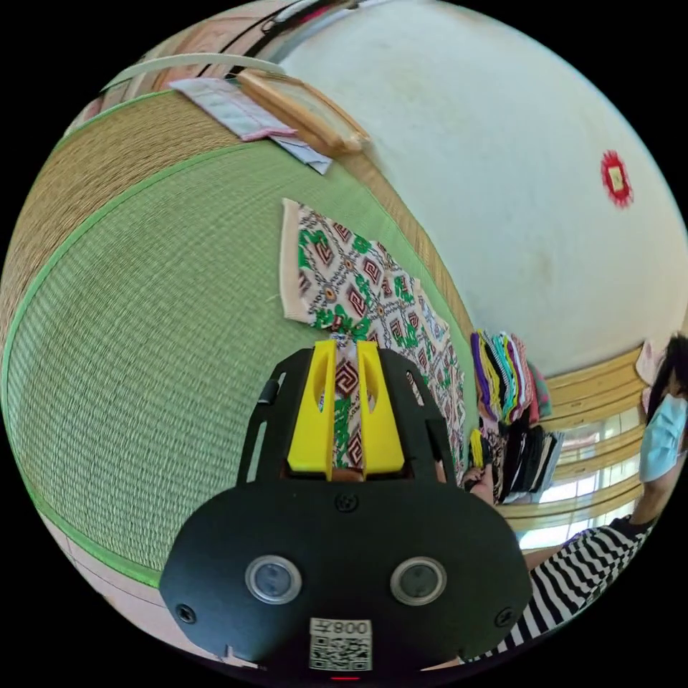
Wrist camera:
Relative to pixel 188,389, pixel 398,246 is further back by 43.2 cm.
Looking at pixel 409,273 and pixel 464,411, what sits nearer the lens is pixel 409,273.
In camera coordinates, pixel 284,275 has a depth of 25.9 cm.
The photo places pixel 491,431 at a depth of 95.9 cm.
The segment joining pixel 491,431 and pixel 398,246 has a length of 114.0 cm.
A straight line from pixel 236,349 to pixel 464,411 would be 86.4 cm long.
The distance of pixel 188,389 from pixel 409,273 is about 62.7 cm.
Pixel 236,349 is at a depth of 20.2 cm.
